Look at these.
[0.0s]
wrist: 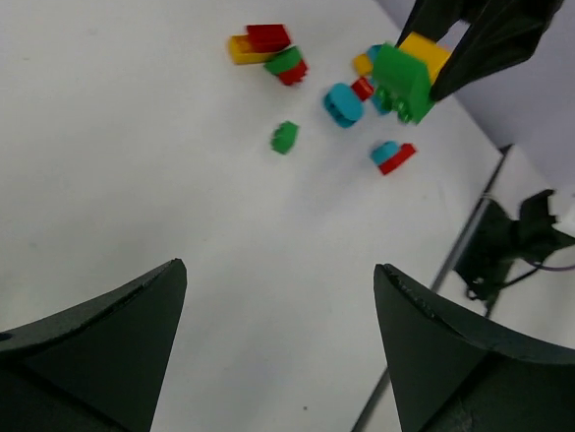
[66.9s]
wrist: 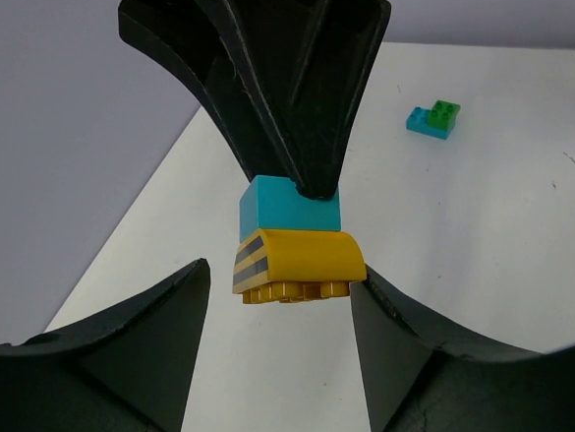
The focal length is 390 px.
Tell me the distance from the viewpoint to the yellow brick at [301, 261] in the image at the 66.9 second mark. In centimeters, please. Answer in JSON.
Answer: {"answer_cm": 11.8}
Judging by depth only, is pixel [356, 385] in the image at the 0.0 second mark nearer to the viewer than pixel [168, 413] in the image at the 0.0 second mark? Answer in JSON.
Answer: {"answer": false}
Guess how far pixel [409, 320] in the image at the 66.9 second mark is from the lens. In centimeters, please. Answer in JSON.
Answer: {"answer_cm": 8.9}
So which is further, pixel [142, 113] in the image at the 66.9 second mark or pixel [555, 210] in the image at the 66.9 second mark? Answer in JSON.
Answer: {"answer": "pixel [142, 113] in the image at the 66.9 second mark"}
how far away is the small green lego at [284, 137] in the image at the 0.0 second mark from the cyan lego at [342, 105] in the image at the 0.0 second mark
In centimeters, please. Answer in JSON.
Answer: {"answer_cm": 12.2}
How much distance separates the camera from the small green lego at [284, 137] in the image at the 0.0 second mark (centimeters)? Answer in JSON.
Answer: {"answer_cm": 50.2}
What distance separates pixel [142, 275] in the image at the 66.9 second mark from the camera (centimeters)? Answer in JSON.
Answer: {"answer_cm": 57.3}
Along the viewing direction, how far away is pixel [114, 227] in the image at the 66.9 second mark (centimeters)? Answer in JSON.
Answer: {"answer_cm": 63.9}
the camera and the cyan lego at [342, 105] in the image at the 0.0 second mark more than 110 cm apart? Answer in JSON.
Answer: {"answer": false}
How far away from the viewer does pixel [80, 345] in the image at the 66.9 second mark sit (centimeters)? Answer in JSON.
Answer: {"answer_cm": 7.0}
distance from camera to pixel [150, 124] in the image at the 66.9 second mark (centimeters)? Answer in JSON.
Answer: {"answer_cm": 66.2}
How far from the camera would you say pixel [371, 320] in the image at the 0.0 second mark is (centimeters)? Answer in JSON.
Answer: {"answer_cm": 50.8}
